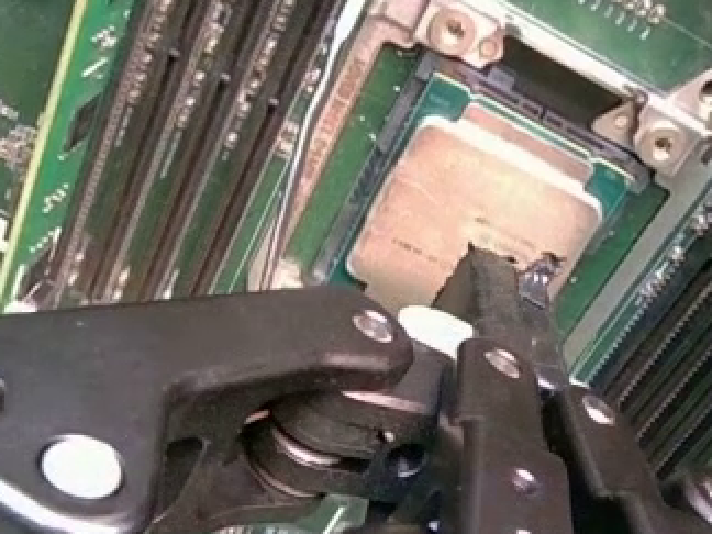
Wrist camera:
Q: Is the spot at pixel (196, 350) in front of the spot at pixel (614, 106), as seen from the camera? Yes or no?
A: Yes.
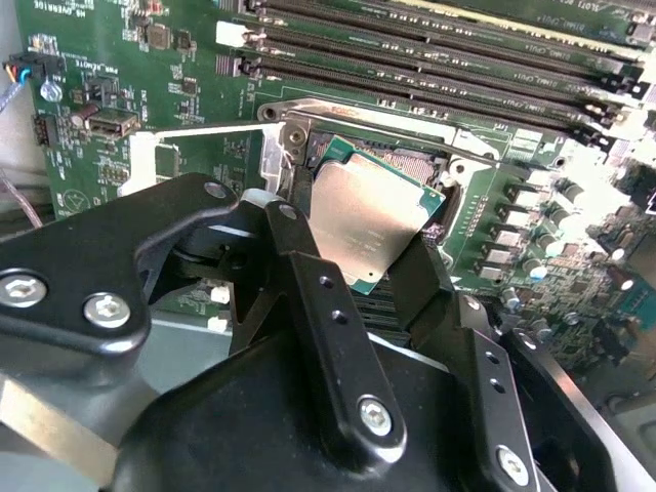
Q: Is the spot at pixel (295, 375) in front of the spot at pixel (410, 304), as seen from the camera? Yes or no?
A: Yes.
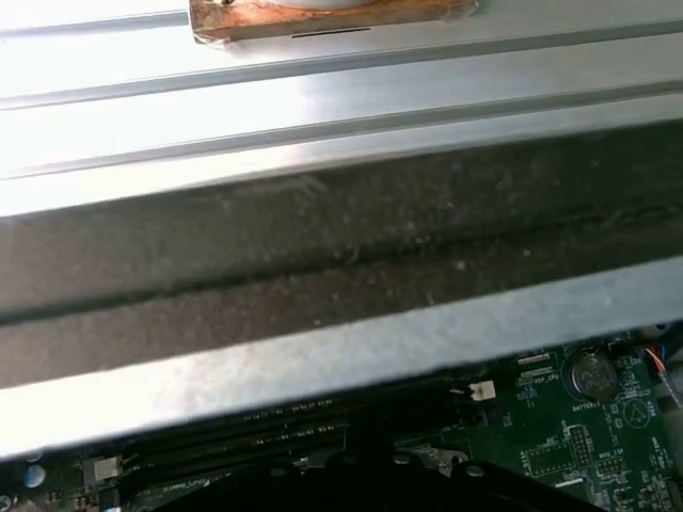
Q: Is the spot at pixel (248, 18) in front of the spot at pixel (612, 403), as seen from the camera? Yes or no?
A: No.
